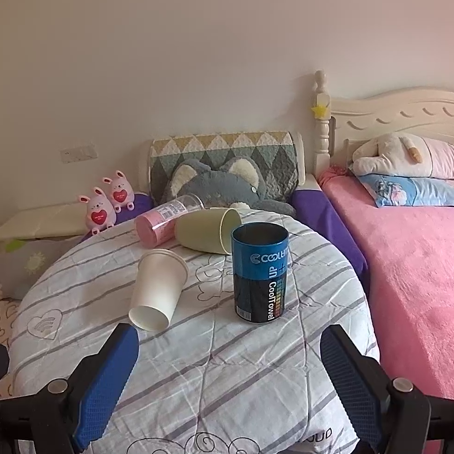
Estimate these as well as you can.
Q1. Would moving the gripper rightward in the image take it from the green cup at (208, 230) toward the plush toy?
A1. yes

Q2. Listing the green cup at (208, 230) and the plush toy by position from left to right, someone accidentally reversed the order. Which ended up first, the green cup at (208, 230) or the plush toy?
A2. the plush toy

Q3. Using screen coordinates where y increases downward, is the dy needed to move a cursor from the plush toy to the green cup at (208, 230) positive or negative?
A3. positive

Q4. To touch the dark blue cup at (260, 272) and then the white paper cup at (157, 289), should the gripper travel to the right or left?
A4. left

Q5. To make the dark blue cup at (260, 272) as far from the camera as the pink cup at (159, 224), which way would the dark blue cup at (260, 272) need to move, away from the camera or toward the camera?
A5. away from the camera

